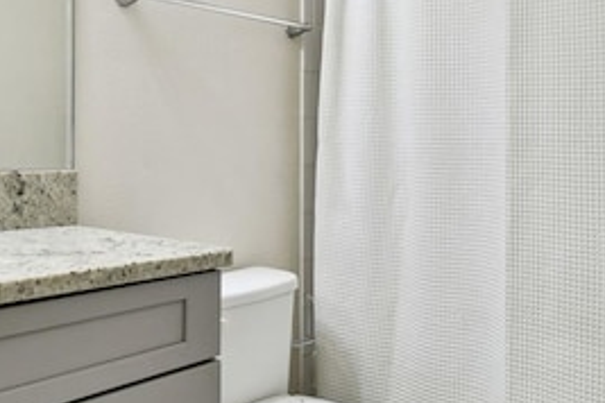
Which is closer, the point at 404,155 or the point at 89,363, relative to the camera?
the point at 89,363

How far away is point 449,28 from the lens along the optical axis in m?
1.62

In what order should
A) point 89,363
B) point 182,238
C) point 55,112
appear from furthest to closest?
point 182,238
point 55,112
point 89,363

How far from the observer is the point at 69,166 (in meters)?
1.35

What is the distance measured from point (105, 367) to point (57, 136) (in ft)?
2.10

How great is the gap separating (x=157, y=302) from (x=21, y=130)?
0.58 metres

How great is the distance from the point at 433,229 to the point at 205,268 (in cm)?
84

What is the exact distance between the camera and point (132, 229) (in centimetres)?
148

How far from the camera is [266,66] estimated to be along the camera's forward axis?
5.89ft

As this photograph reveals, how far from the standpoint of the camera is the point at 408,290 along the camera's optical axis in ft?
5.64

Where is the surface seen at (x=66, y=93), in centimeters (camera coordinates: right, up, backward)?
(-50, 23, -135)

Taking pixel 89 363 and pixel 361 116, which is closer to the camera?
pixel 89 363

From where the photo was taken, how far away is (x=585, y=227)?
1.41m

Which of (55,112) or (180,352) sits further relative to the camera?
(55,112)

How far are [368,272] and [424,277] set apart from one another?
0.17 m

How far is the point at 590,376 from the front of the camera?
4.68 ft

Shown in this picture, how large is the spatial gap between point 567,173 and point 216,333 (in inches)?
34.0

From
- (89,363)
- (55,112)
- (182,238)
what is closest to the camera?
(89,363)

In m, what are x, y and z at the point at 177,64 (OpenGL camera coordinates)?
(-0.31, 0.34, -1.56)

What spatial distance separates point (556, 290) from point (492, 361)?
0.83 ft

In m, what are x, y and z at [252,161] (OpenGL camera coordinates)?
(-0.14, 0.11, -1.78)

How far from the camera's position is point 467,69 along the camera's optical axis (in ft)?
5.22

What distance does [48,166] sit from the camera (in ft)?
4.36
